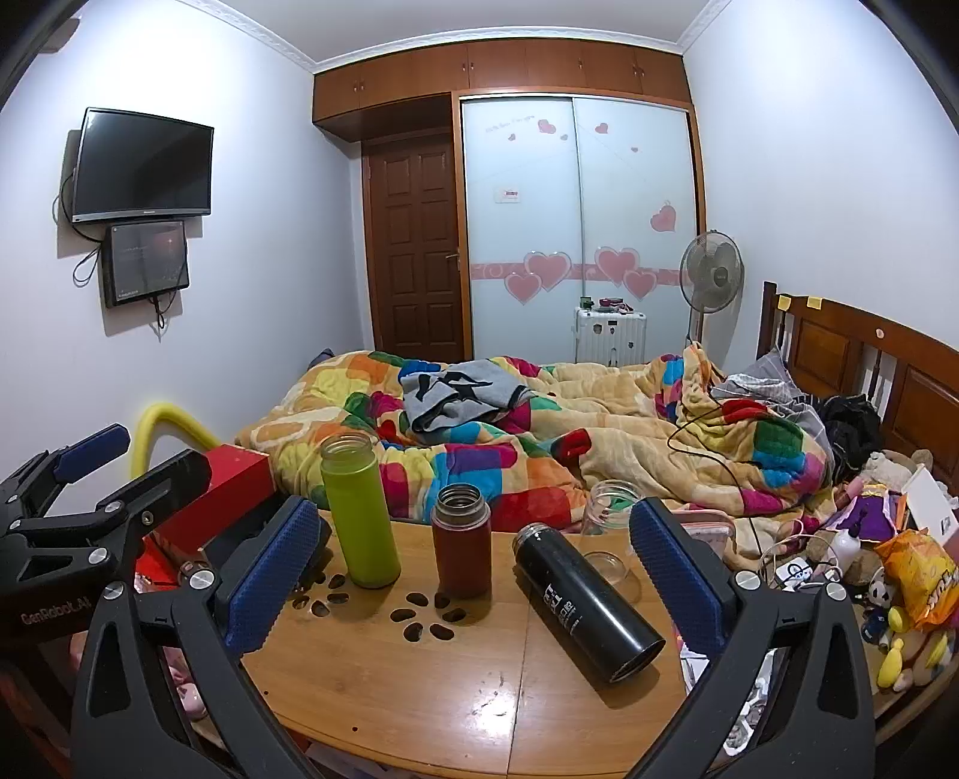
How wide is the red-brown flask from the gripper's point of view? No need to be exact.
Answer:
About 2 inches
Say the depth of the red-brown flask. No need to be exact.
Answer:
About 13 inches
please estimate depth for the green bottle
No need to be exact.
Answer:
About 13 inches
